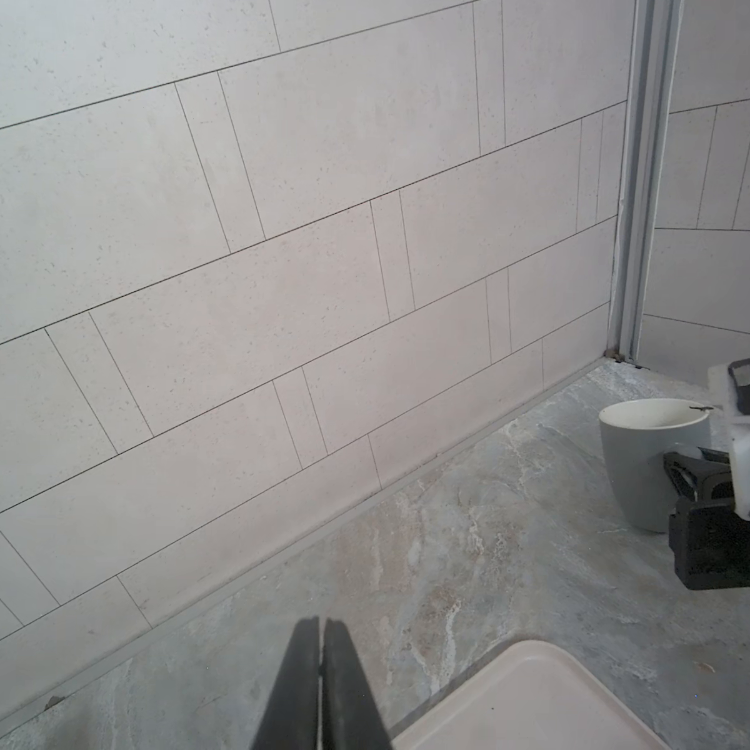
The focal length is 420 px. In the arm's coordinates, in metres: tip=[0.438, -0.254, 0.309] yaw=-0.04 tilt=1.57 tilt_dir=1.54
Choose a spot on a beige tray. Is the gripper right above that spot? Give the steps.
Beige tray: pixel (533, 701)
Spot straight below the gripper: below the picture
Offset right in the picture ≈ 0.099 m
Offset up in the picture ≈ 0.128 m
Picture right, in the arm's axes = (cos(yaw), sin(yaw)) = (cos(-0.04), sin(-0.04)) = (0.999, -0.040)
Picture up, in the arm's axes = (-sin(yaw), cos(yaw)) = (0.040, 0.999)
Move = offset right · picture right + offset up · picture up = 0.099 · (0.999, -0.040) + 0.128 · (0.040, 0.999) = (0.104, 0.124) m
Goal = tip + move = (0.438, -0.254) + (0.104, 0.124) = (0.542, -0.130) m
Distance to move = √(0.104² + 0.124²) = 0.162 m
Lined up (within 0.02 m)? 0.162 ≥ 0.02, so no
